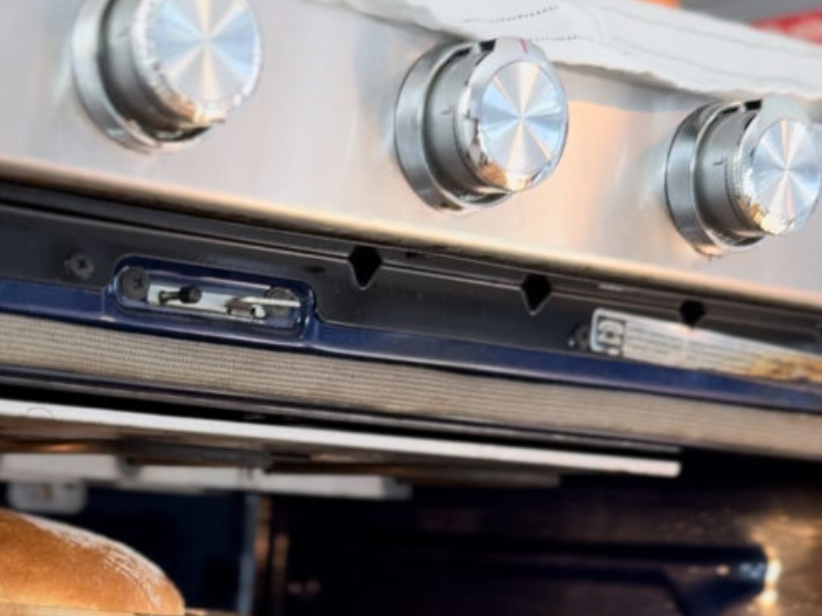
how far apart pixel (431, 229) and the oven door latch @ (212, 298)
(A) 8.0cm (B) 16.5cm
(A)
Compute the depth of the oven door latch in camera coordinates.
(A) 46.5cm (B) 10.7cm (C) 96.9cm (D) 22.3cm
(C)
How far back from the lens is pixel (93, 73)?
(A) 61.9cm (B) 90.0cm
(B)
